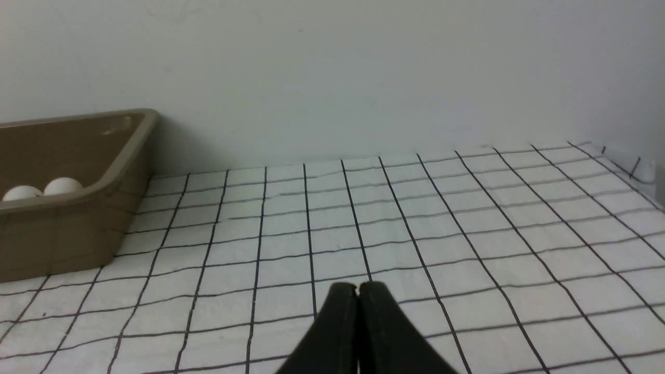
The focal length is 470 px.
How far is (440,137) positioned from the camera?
0.594 meters

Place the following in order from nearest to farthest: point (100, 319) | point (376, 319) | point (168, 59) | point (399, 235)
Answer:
point (376, 319) → point (100, 319) → point (399, 235) → point (168, 59)

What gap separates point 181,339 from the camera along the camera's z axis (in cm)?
34.7

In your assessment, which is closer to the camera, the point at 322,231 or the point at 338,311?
the point at 338,311

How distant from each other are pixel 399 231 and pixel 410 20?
0.790 ft

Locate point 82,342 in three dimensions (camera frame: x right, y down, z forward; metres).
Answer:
(-0.194, 0.110, 0.352)

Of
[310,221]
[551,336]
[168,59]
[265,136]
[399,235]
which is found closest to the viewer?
[551,336]

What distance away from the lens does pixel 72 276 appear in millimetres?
429

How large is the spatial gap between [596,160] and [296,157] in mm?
355

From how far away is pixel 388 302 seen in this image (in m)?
0.102

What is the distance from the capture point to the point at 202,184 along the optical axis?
0.576m

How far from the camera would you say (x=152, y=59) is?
53.7 centimetres

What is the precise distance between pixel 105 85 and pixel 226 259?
0.278 m

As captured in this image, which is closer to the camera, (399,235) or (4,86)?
(399,235)

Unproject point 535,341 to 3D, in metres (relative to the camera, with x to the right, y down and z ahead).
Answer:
(0.130, 0.098, 0.319)

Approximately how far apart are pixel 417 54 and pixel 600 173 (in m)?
0.240

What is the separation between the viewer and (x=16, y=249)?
0.405 meters

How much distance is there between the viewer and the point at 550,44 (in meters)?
0.540

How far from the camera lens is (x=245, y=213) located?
504 mm

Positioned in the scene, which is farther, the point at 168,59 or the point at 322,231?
the point at 168,59

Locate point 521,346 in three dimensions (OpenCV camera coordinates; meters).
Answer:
(0.119, 0.101, 0.315)

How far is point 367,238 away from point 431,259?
6.6 centimetres
